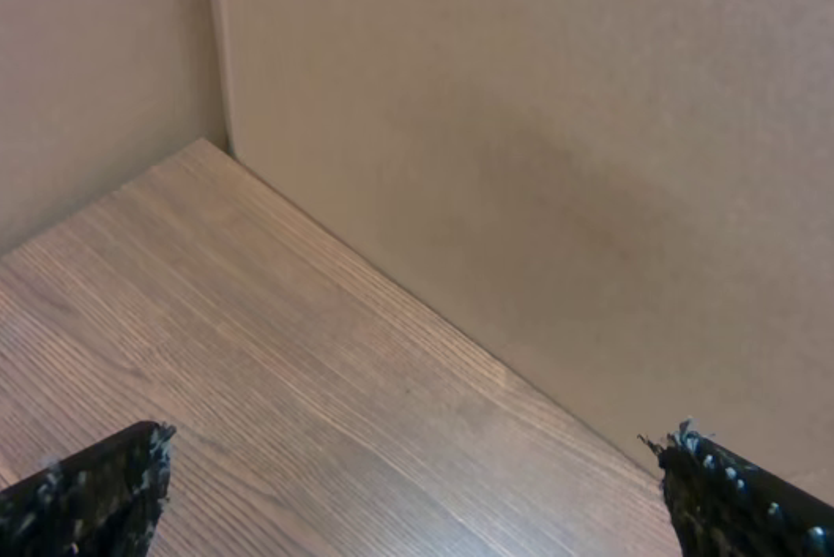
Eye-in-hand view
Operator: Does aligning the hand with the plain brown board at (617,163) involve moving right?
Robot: yes
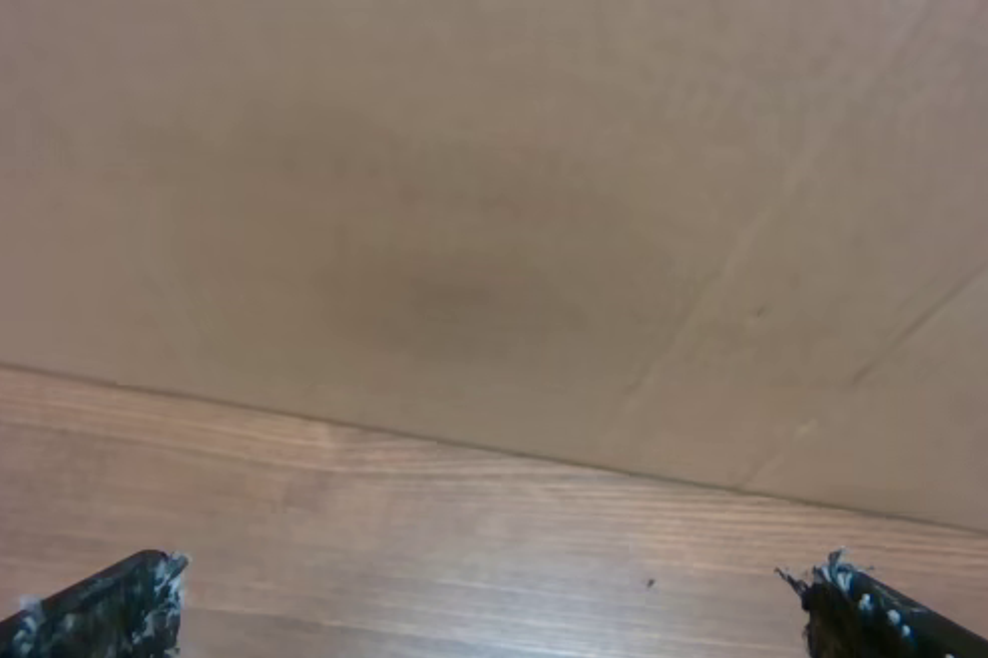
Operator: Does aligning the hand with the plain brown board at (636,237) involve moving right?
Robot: yes
